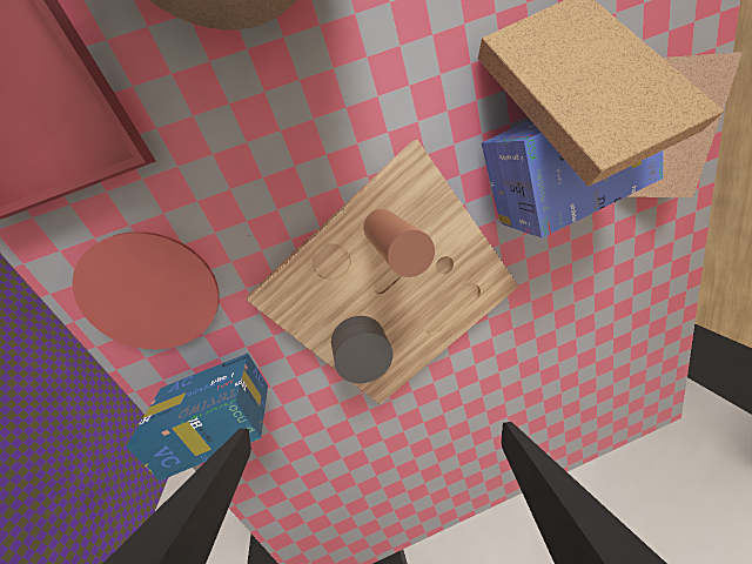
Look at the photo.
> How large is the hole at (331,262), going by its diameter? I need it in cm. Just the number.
2.8
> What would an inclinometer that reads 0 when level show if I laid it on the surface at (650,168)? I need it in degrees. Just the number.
0
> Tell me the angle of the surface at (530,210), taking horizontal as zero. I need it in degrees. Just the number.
89
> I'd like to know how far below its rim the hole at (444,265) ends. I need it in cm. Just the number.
0.6
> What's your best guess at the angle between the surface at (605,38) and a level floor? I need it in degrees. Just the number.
44
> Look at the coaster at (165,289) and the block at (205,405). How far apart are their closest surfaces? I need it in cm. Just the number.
2.9
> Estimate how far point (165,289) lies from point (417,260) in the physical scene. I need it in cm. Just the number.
17.4
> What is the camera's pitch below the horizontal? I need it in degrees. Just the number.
65
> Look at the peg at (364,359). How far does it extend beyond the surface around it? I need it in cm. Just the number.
2.7
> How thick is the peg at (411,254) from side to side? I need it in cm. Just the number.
2.6
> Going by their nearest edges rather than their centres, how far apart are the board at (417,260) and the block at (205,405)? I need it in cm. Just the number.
3.8
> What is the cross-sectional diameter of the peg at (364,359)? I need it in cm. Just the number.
4.4
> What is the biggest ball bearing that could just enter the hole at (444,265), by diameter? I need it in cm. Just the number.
1.5
